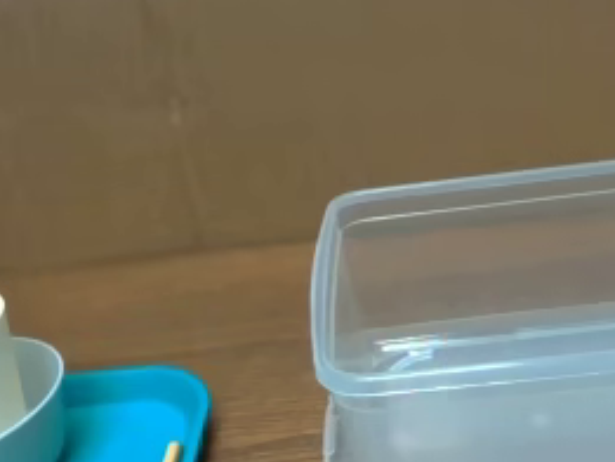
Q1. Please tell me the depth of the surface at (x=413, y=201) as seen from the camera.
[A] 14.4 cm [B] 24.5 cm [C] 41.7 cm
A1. [C]

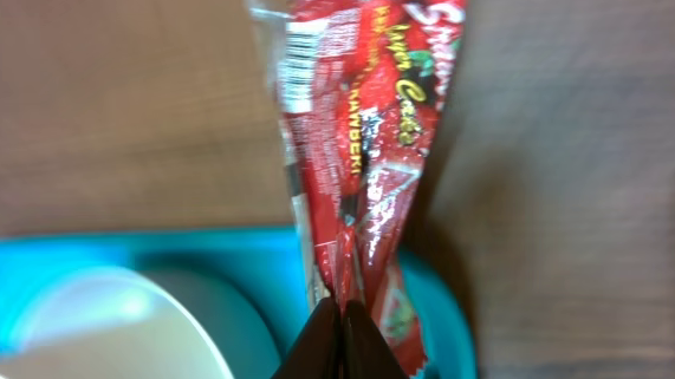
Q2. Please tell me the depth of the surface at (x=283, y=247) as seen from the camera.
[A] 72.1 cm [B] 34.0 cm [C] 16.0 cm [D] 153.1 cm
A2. [C]

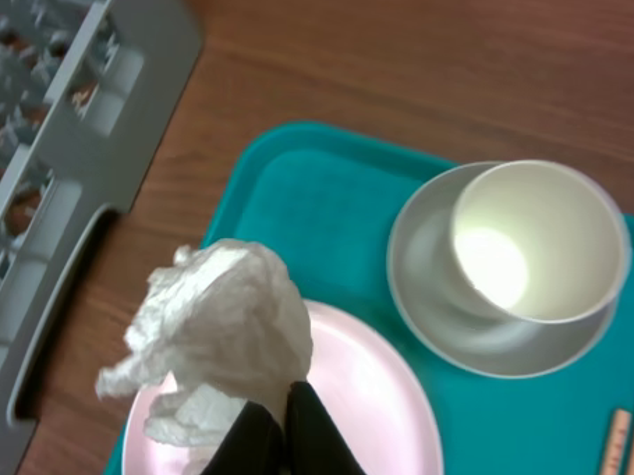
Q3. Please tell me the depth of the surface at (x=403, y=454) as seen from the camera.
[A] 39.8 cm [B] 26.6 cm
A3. [B]

